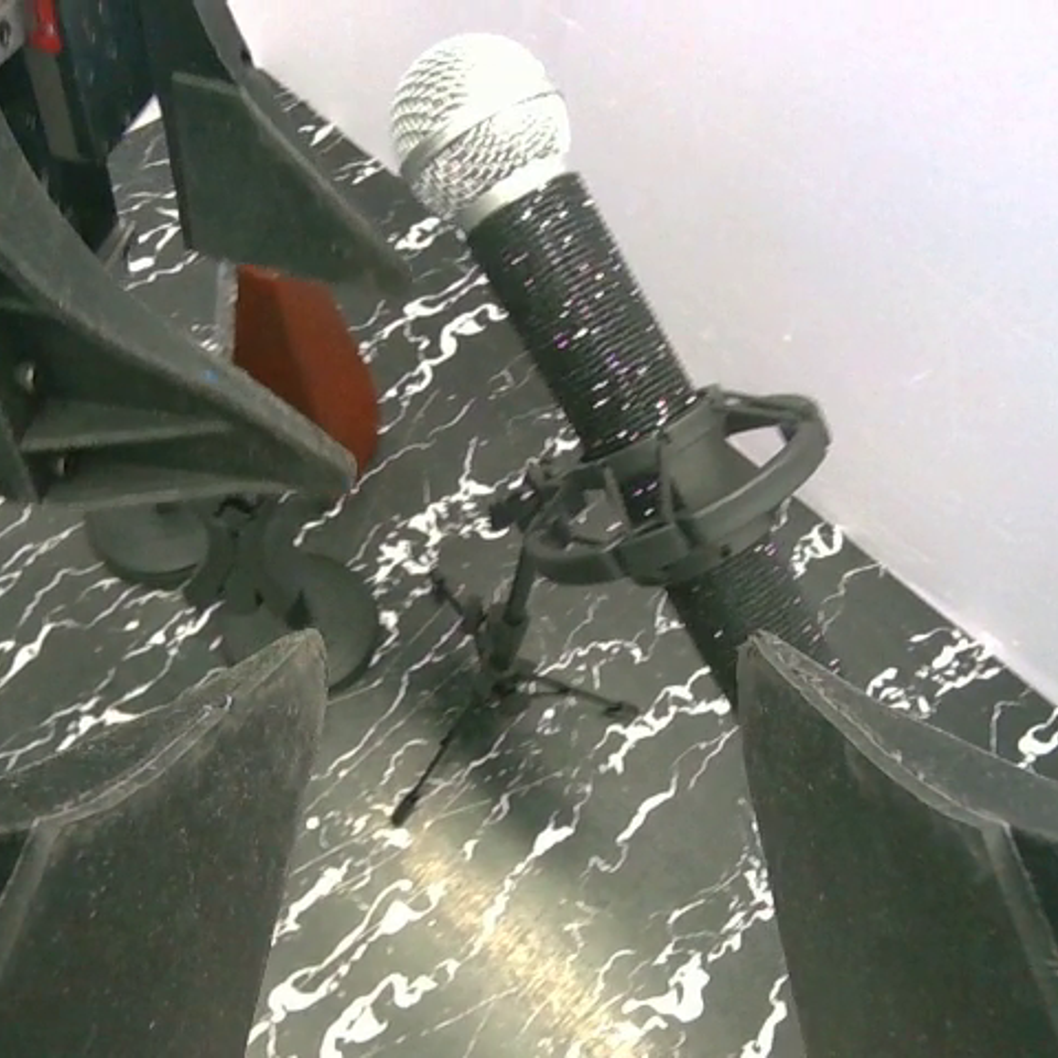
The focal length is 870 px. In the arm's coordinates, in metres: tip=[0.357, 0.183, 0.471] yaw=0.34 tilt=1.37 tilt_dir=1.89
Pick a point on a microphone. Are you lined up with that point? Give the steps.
Microphone: pixel (479, 111)
Where the gripper would land if lowered vertically: (442, 916)
Gap right in the image ~ -0.014 m (measured in the arm's xy plane; from this camera angle, the point appears right of the landing spot)
Gap up in the image ~ 0.155 m
Image right, in the arm's axes = (cos(yaw), sin(yaw)) = (cos(0.34), sin(0.34)) = (0.943, 0.333)
Image up, in the arm's axes = (-sin(yaw), cos(yaw)) = (-0.333, 0.943)
Move = gap right * image right + gap up * image up = -0.014 * (0.943, 0.333) + 0.155 * (-0.333, 0.943) = (-0.065, 0.142) m
Goal = tip + move = (0.357, 0.183) + (-0.065, 0.142) = (0.292, 0.325) m
Distance to move = sqrt((-0.065)**2 + 0.142**2) = 0.156 m
Lined up (within 0.02 m)? 0.156 >= 0.02, so no
